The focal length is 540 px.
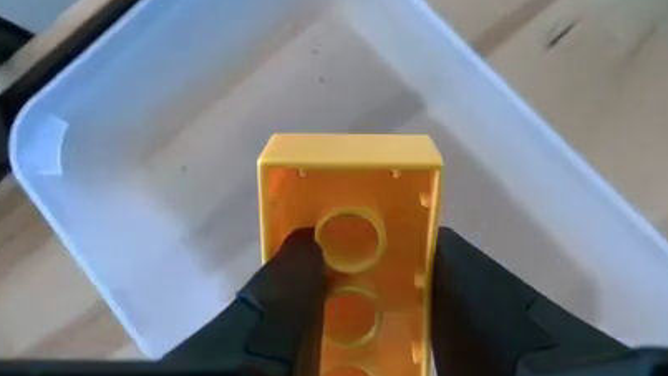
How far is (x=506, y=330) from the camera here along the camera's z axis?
0.225 feet

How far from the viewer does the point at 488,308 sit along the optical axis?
0.242 feet

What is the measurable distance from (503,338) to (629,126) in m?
0.167

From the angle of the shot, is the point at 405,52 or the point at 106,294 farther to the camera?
the point at 405,52

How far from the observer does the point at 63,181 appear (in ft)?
0.579

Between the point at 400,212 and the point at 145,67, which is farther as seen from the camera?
the point at 145,67

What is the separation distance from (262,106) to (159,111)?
42mm

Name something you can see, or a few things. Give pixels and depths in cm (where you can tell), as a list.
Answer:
- yellow block (352,219): 9.5 cm
- clear bin (123,207)

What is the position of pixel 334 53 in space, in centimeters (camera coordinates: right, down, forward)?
(0.0, -5.6, 22.0)

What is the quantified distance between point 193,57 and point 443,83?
9.8 centimetres

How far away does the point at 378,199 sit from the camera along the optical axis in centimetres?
9.4

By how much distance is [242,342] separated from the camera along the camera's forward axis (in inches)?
2.50

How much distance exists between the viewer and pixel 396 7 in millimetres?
170

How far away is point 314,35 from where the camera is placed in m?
0.221

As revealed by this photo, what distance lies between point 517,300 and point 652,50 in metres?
0.174

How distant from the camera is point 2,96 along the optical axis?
224 mm

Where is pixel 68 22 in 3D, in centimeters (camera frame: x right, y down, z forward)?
(-11.8, -7.4, 23.3)

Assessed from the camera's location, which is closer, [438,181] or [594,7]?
[438,181]
